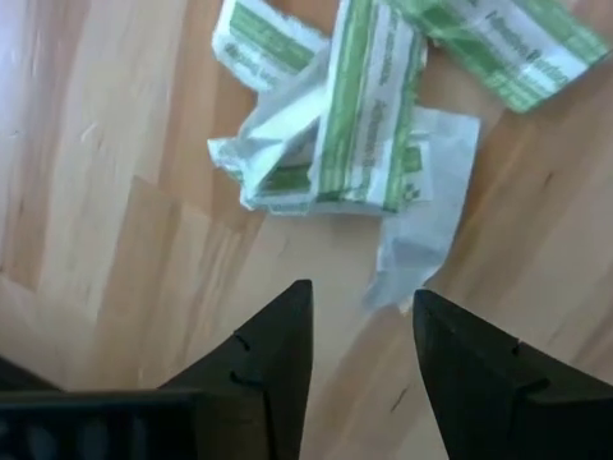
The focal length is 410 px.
From where the picture was taken, point (496, 178) is about 10.4 cm away.
From where the picture was taken, point (259, 344) is about 7.4 cm away.
From where the picture was taken, point (605, 270) is about 10.4 cm away.
